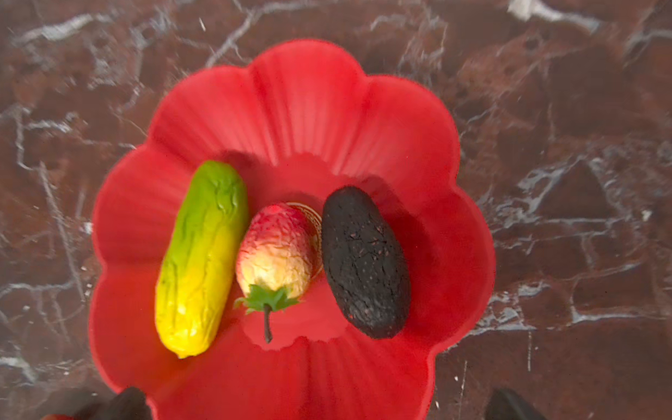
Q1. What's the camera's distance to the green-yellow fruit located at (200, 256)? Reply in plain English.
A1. Around 23.2 cm.

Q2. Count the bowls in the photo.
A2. One bowl.

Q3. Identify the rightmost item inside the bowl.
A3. It is a dark, wrinkled oval object that looks like an avocado.

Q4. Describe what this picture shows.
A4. A red, flower-shaped bowl holding a green-and-yellow elongated item, a red-and-cream fruit with a green leafy top, and a dark, wrinkled oval item sits on a brown marbled surface.

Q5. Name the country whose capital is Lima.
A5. Lima is the capital of Peru.

